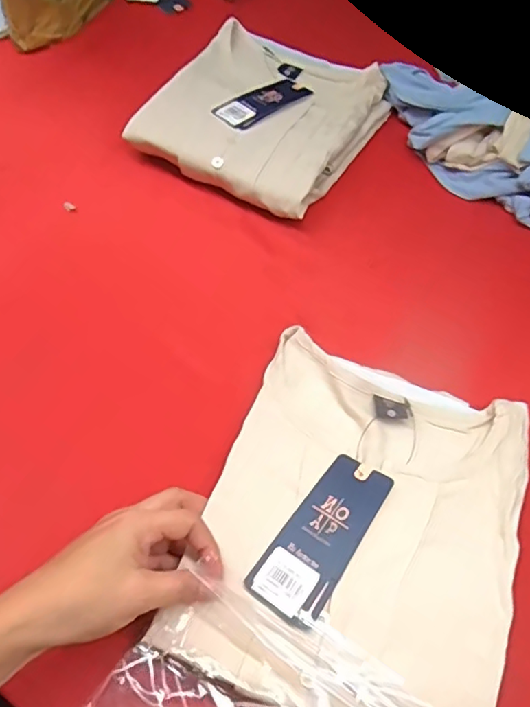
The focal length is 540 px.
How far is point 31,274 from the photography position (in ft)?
1.707

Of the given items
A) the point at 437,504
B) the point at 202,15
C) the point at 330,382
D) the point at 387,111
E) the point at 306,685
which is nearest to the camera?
the point at 306,685

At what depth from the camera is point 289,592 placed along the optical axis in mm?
347

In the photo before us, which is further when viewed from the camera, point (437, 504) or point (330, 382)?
point (330, 382)

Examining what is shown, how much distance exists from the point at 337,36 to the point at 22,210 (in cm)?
57.6

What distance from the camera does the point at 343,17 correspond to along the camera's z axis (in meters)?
0.847

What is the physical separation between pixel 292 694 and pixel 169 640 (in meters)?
0.082

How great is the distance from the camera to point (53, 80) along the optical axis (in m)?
0.670

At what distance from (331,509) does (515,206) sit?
15.69 inches

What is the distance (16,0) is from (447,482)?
2.380 ft

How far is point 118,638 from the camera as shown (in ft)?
1.205

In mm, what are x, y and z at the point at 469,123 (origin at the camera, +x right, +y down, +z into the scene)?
(219, -246, 579)

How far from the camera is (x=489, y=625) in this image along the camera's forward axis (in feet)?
1.096

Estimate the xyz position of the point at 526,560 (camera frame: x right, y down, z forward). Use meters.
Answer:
(0.219, 0.173, 0.453)

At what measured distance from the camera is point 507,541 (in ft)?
1.204

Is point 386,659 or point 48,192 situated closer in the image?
point 386,659

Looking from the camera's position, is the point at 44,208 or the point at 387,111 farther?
the point at 387,111

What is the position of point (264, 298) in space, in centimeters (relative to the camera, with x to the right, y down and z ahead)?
(0.0, -5.3, 52.3)

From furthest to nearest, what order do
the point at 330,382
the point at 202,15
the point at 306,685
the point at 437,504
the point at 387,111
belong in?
the point at 202,15 > the point at 387,111 > the point at 330,382 > the point at 437,504 > the point at 306,685

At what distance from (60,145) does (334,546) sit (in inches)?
20.19

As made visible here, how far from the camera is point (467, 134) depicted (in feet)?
1.925

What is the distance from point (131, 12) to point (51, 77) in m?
0.182

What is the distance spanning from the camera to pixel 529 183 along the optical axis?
55.5 centimetres
